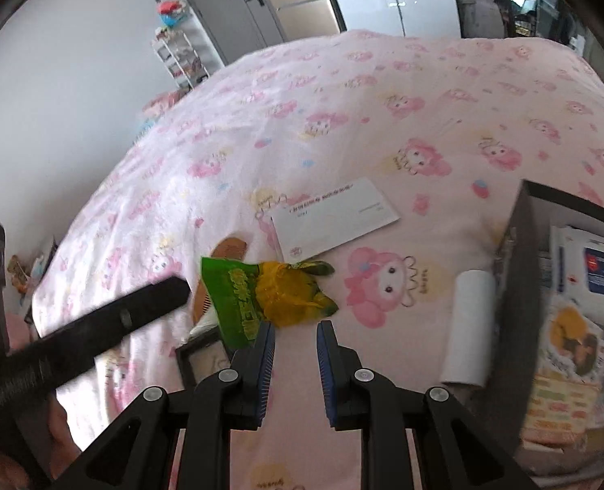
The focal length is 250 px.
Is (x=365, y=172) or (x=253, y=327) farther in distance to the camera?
(x=365, y=172)

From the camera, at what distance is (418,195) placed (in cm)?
27.7

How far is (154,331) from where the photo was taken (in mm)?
266

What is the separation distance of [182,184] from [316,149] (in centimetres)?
25.5

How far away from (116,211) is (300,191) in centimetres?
49.1

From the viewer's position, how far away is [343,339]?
21.2 centimetres

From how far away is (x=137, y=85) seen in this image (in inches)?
60.33

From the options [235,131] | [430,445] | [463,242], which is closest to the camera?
[430,445]

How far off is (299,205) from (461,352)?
0.814ft

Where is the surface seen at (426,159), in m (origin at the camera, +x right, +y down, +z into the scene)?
(0.174, -0.122, 0.305)

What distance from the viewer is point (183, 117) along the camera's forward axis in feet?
2.379

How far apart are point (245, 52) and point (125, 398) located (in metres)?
2.902

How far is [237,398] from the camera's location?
0.067 metres

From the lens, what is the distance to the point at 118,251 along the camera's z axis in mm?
380

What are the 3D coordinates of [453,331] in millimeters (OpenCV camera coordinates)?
(128, 71, 174)

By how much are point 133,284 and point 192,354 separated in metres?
0.171

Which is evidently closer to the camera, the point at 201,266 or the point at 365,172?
the point at 201,266

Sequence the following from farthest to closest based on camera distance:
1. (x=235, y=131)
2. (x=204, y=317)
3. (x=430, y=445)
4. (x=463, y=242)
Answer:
(x=235, y=131)
(x=204, y=317)
(x=463, y=242)
(x=430, y=445)

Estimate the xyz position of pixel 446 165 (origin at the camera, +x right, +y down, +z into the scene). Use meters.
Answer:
(0.198, -0.112, 0.291)

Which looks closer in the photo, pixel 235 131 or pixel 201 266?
pixel 201 266

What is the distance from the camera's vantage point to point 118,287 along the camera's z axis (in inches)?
12.85

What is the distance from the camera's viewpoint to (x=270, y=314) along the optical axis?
24.0 cm

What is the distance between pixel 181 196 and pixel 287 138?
0.215m
